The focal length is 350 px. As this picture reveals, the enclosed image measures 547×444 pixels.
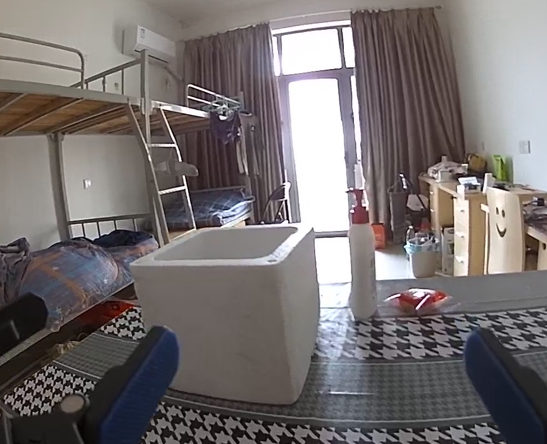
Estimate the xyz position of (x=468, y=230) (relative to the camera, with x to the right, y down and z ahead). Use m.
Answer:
(1.101, 0.042, 1.739)

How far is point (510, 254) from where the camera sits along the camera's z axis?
3.417ft

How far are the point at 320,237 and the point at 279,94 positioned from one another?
1832 millimetres

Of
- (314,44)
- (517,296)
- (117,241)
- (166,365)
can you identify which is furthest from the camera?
(314,44)

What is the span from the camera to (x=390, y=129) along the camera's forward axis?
3.63m

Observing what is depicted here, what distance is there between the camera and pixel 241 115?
352.6cm

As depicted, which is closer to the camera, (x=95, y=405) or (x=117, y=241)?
(x=95, y=405)

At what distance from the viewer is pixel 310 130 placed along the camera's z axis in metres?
4.04

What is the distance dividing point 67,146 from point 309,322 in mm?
2901

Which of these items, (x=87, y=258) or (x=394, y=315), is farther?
(x=87, y=258)

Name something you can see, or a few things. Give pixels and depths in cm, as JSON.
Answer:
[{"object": "small red packet", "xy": [417, 299], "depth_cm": 49.1}, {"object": "white pump bottle", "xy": [361, 264], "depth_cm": 48.8}]

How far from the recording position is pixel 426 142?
11.627 feet

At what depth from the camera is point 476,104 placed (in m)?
2.79

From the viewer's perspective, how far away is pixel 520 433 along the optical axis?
0.191ft

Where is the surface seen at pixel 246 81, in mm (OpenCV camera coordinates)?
(-370, -1712, 3988)

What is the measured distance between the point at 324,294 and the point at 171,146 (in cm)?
193.0

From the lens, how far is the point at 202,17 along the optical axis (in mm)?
4013

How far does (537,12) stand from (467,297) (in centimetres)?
197.4
